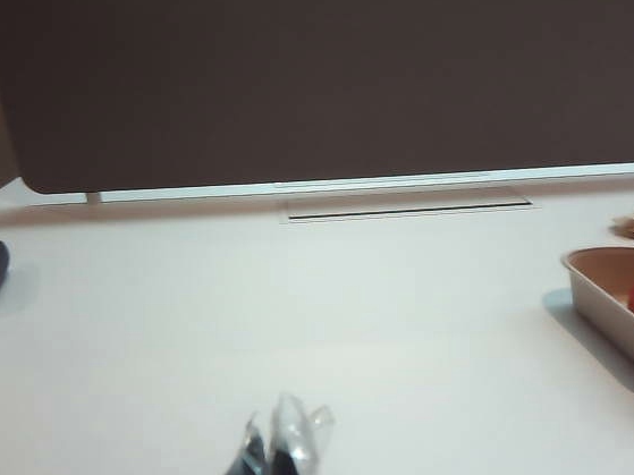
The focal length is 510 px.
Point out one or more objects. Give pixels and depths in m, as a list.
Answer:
- lunchbox (601, 304): 0.432 m

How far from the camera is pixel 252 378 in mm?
406

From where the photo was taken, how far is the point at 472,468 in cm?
31.7

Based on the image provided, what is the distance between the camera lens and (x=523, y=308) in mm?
498

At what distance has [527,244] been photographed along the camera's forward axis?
0.64 m

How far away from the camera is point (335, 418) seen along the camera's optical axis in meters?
0.36

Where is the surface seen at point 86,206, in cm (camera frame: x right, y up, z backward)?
(-37.4, 5.0, -84.0)

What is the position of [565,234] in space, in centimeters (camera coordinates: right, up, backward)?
(32.2, 0.4, -67.3)

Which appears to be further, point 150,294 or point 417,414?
point 150,294

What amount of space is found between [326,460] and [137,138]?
0.64 meters

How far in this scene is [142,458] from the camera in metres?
0.33

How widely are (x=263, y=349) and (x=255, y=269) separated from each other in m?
0.17

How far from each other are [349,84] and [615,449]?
62.6cm

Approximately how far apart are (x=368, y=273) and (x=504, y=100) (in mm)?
447

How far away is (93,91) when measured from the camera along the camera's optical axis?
0.78 meters

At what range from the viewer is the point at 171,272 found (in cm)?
59.5

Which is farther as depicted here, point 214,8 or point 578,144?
point 578,144

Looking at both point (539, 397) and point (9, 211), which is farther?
point (9, 211)
